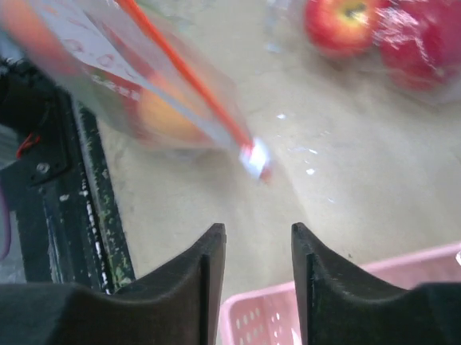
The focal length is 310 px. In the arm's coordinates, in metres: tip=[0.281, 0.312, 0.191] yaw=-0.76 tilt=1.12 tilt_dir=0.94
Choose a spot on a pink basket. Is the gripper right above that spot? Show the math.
Pink basket: pixel (259, 322)
Going straight down, the gripper lands at: (305, 246)
Gap right in the image: about -0.041 m
Gap up in the image: about -0.069 m
Image right, in the arm's axes = (cos(yaw), sin(yaw)) = (cos(-0.76), sin(-0.76)) = (0.725, -0.689)
Image up, in the arm's axes = (-sin(yaw), cos(yaw)) = (0.689, 0.725)
Move = gap right * image right + gap up * image up = -0.041 * (0.725, -0.689) + (-0.069) * (0.689, 0.725) = (-0.077, -0.022) m
Goal = tip + move = (0.281, 0.312) + (-0.077, -0.022) = (0.204, 0.290) m
Distance to move = sqrt((-0.077)^2 + (-0.022)^2) = 0.080 m
Lined up (within 0.02 m)? 0.080 >= 0.02, so no
